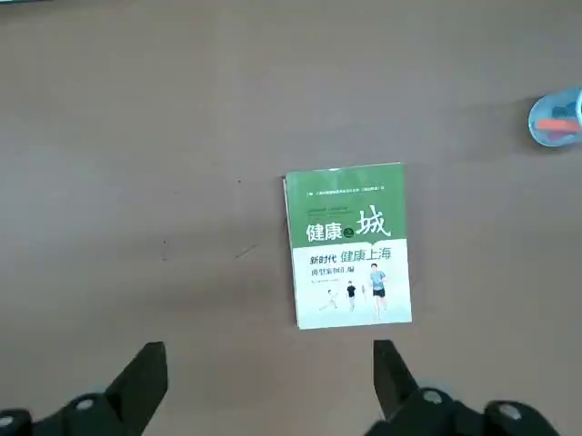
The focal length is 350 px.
Q1. How far back from the lens is the green book at (347, 248)?
A1. 527 millimetres

Q2. How much is the distance from the surface at (210, 411) to the green book at (347, 248)?
A2. 361 millimetres

Q3. Check: the surface at (75, 329) nearer than 400 millimetres to camera? (yes/no)
A3. No

Q4. Work out how far the surface at (267, 324) is from the camera's viewpoint.
A4. 578 millimetres

